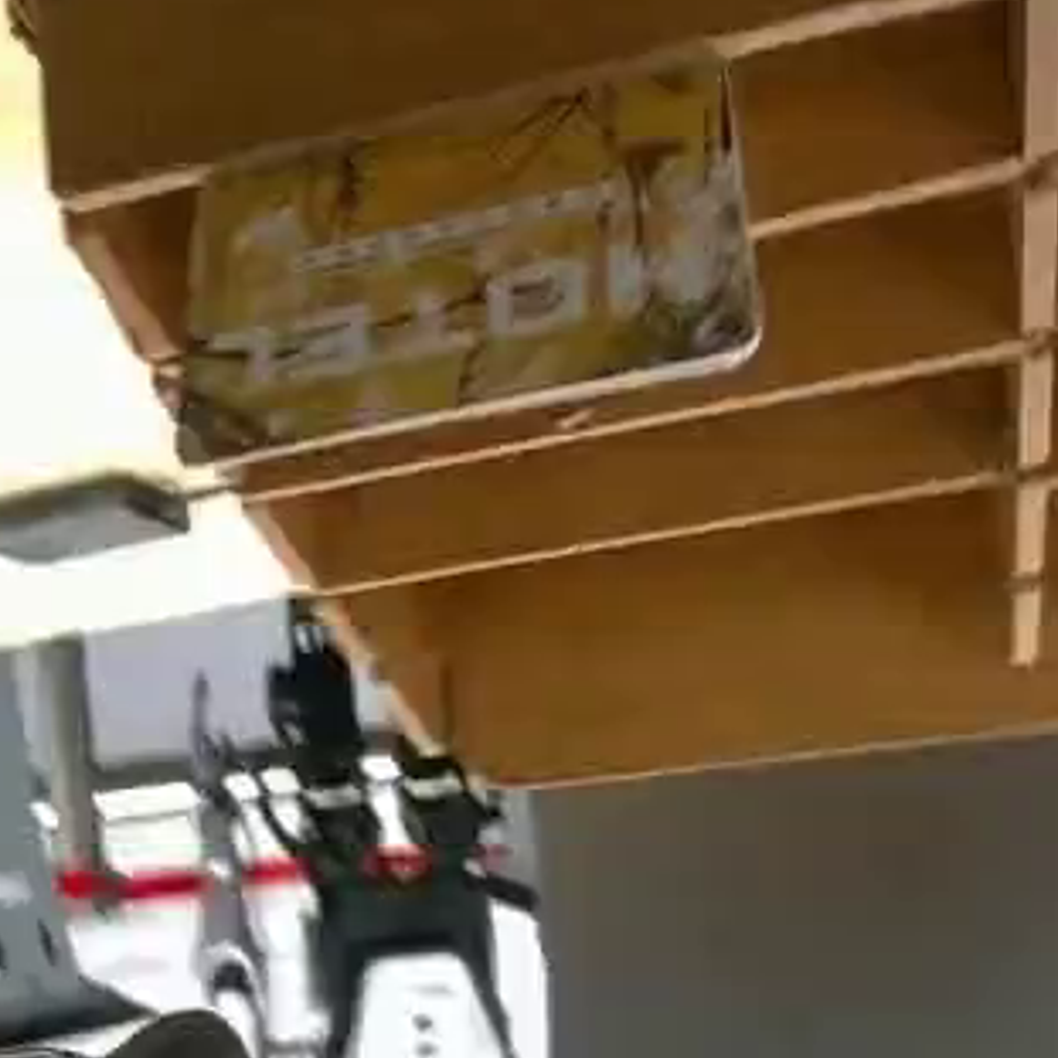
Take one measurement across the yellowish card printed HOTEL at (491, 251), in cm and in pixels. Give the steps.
Actual size ≈ 5.3 cm
Edges: (188, 312), (742, 201)
Size in the image = √((742 - 188)² + (312 - 201)²) = 565 px
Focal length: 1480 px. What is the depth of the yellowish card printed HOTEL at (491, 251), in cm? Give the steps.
Distance from the camera = focal length × actual size / size in the image = 1480 × 5.3 / 565 = 13.9 cm
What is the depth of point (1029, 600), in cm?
21.7
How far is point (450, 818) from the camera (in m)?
2.414
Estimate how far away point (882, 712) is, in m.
0.246
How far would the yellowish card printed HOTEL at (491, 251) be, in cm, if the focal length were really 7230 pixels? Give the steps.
Distance from the camera = focal length × actual size / size in the image = 7230 × 5.3 / 565 = 67.8 cm
